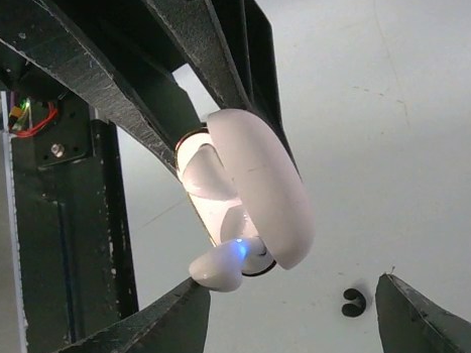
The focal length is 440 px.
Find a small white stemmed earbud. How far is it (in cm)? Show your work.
Location: (215, 268)
Edges: (218, 245), (241, 282)
Apparent size = √((241 − 218)² + (282 − 245)²) = 44 px
Real size ≈ 1.4 cm
Distance = focal length × real size ÷ apparent size = 440 × 1.4 ÷ 44 = 14.0 cm
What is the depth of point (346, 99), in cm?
43.4
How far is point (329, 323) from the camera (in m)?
0.42
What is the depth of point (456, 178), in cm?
40.4
